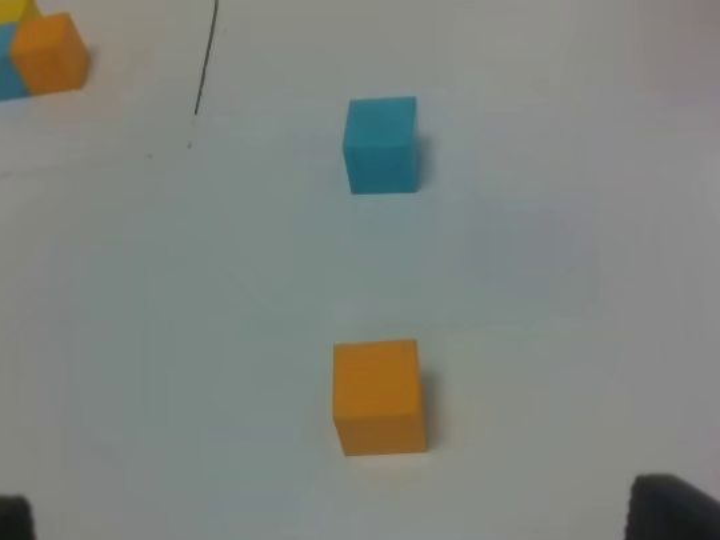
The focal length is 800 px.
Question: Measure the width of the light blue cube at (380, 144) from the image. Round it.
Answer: 4 cm

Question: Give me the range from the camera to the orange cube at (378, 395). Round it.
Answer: 36 cm

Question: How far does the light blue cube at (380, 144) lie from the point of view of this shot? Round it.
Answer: 46 cm

